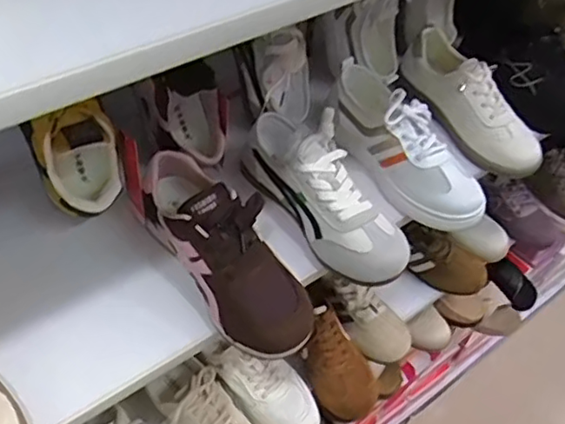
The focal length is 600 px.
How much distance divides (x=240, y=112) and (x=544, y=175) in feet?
2.31

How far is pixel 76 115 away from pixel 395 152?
35.3 centimetres

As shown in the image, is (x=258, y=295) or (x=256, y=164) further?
(x=256, y=164)

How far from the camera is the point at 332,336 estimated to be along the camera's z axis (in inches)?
34.88

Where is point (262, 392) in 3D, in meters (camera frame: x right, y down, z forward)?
(-0.027, 0.249, 0.832)

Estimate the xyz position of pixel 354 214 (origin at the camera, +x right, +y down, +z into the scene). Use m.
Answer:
(0.074, 0.002, 0.621)

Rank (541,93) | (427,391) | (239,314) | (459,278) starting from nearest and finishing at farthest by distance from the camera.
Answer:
(239,314)
(541,93)
(459,278)
(427,391)

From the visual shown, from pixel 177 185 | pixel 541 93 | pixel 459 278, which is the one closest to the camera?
pixel 177 185

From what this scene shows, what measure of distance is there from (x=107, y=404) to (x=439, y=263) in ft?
2.12

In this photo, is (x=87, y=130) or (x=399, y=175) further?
(x=399, y=175)

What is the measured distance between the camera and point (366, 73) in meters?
0.77

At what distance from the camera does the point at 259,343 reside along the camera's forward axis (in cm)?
55.0

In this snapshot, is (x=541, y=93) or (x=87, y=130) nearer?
(x=87, y=130)

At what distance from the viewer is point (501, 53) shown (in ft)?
3.04

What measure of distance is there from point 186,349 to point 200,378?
10.34 inches

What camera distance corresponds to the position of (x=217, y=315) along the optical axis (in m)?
0.57

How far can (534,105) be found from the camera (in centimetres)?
87.4

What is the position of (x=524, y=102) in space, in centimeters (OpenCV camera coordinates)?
(35.4, -16.1, 88.2)

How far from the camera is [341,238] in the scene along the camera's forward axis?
2.015 feet

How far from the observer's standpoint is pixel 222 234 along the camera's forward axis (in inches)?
22.07

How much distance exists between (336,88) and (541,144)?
280 mm

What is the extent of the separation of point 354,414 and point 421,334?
351 mm

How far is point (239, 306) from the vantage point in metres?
0.56
